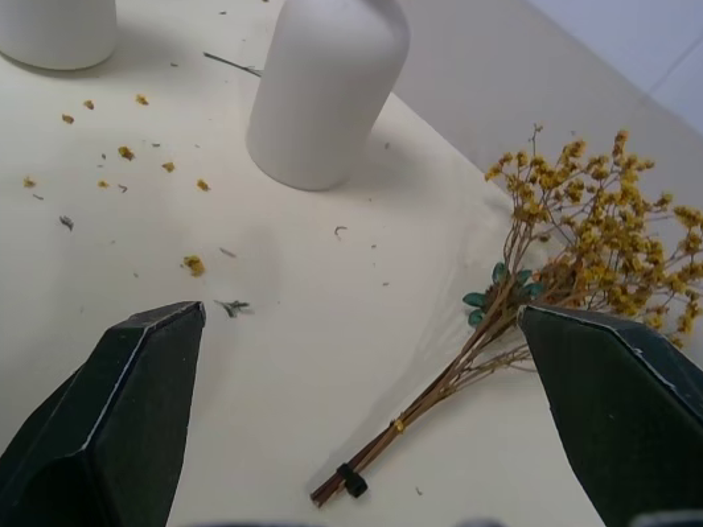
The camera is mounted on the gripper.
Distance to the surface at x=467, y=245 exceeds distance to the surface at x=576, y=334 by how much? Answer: 11.5 inches
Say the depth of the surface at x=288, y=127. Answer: 12.1 inches
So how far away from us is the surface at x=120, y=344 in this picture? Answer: 2.8 inches
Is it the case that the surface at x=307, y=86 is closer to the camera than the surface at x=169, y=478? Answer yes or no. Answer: no
